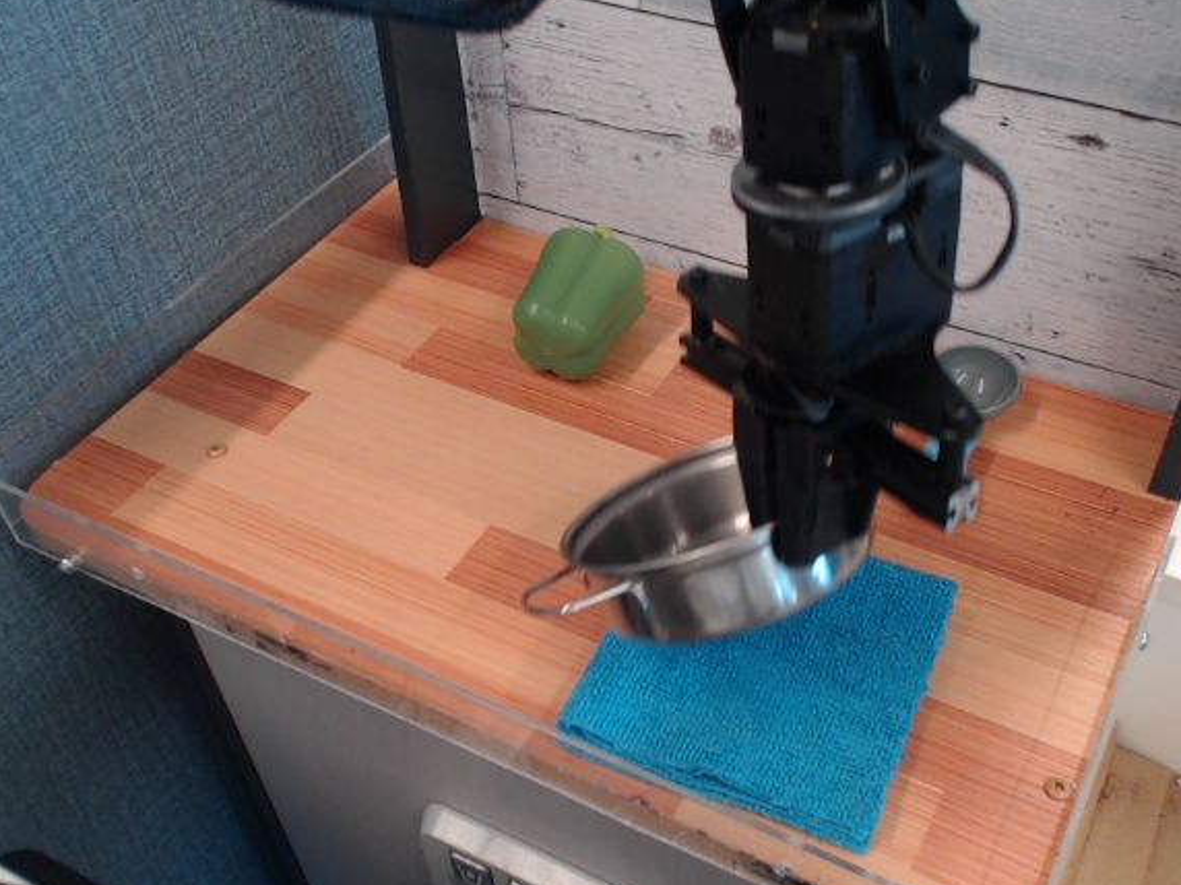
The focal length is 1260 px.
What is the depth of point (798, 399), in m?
0.325
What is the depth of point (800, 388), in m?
0.329
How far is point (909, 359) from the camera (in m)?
0.303
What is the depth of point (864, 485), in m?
0.339
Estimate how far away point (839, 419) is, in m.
0.310
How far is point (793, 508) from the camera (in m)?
0.331
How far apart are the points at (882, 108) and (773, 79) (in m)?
0.024
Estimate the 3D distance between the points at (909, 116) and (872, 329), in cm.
5.5
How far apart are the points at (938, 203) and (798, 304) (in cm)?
4.1
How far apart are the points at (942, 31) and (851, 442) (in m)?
0.097
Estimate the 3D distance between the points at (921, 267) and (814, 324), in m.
0.033
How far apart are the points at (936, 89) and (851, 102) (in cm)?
2.4
